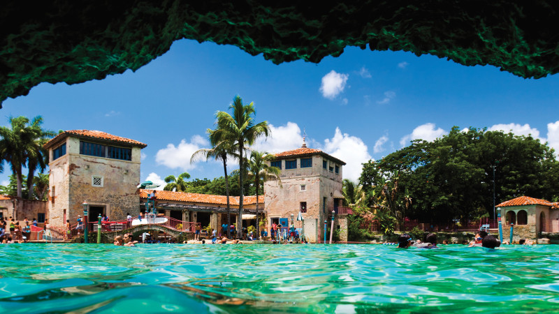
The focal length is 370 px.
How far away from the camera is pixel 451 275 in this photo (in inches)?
226

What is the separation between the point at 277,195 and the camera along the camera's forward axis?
3788cm

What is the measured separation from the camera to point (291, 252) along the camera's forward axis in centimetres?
1374

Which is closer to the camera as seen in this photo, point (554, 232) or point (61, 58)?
point (61, 58)

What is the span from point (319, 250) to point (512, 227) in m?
20.3

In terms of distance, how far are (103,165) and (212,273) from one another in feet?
84.7

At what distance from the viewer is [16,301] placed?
3.64 meters

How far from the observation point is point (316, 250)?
14258mm

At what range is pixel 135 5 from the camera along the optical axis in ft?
9.12

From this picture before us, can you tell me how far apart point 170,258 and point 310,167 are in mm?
26787

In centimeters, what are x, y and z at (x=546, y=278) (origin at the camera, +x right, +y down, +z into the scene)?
(403, 184, 562)

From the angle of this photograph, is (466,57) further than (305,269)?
No

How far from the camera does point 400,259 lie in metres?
8.39

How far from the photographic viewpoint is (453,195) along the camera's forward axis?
33969mm

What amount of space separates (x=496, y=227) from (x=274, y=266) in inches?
1178

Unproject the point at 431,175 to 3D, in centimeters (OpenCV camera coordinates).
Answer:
(1457, 178, 3575)

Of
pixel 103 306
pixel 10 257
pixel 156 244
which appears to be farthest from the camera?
pixel 156 244

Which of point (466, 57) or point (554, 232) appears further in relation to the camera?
point (554, 232)

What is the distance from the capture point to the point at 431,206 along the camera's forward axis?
34500mm

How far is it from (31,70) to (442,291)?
4.76 meters

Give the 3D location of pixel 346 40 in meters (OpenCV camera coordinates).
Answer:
(0.66, -1.14, 3.66)

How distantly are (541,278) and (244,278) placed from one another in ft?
14.7

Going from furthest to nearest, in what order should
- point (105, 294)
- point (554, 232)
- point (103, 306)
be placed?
point (554, 232)
point (105, 294)
point (103, 306)
